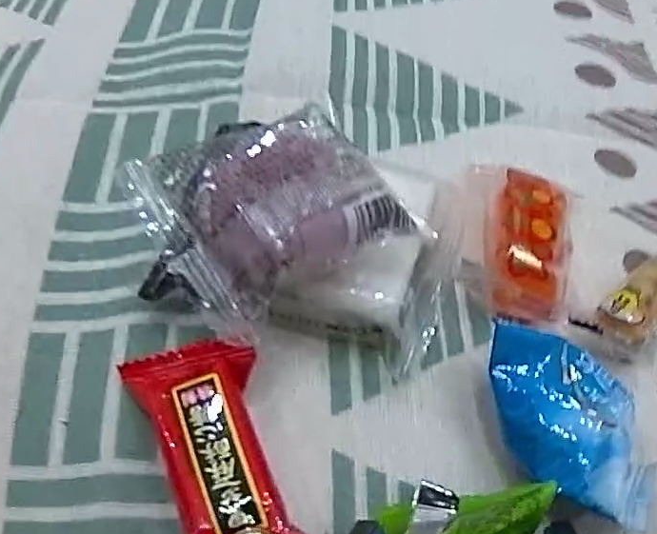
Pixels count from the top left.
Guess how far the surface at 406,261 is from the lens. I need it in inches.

7.4 inches

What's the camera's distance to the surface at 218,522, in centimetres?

14.6 centimetres

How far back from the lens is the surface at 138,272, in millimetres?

196 millimetres

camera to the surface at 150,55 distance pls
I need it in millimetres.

251 millimetres

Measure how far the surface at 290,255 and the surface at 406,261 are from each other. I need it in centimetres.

4.3 centimetres

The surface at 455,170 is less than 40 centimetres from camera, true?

Yes

